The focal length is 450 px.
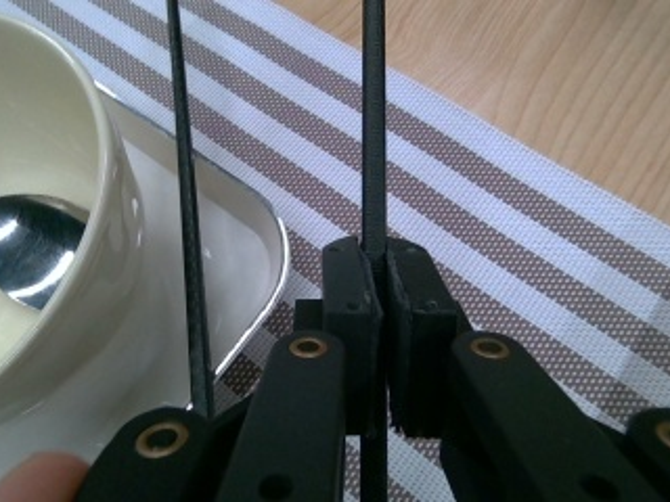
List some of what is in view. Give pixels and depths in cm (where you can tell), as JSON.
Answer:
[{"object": "spoon", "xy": [13, 237], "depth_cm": 13.9}, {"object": "small white tray", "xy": [210, 260]}]

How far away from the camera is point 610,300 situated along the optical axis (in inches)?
6.12

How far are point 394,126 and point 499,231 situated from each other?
0.192 feet

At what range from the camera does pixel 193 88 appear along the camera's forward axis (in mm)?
194

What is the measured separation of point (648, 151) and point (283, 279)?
0.482 ft

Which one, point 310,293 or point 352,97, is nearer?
point 310,293

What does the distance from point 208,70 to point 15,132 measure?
3.21 inches

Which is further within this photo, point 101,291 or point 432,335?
point 101,291

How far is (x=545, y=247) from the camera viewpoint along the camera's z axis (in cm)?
16.3

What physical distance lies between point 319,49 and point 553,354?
154mm

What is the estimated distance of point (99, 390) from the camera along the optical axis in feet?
0.499

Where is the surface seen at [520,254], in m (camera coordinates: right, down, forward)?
(0.066, 0.001, 0.162)

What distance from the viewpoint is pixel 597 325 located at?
153 mm

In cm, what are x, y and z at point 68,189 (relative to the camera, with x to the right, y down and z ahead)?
(-9.6, -2.2, 16.0)

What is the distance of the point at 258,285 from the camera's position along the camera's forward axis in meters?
0.161

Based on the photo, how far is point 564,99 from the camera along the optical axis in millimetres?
183

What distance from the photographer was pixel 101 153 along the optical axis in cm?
10.4

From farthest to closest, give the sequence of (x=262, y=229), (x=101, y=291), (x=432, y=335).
(x=262, y=229), (x=101, y=291), (x=432, y=335)
